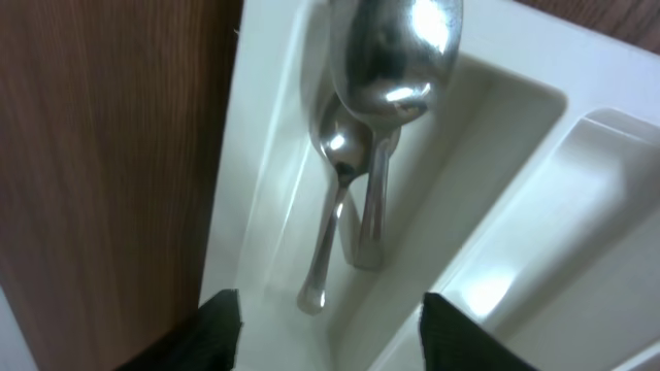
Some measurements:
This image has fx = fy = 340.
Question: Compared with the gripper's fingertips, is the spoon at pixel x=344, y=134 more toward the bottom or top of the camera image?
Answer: Top.

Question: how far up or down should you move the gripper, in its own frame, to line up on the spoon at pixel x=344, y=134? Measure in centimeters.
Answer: Up 2.4 cm.

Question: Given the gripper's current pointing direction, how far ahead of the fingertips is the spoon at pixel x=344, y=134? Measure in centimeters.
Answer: 9.3 cm.

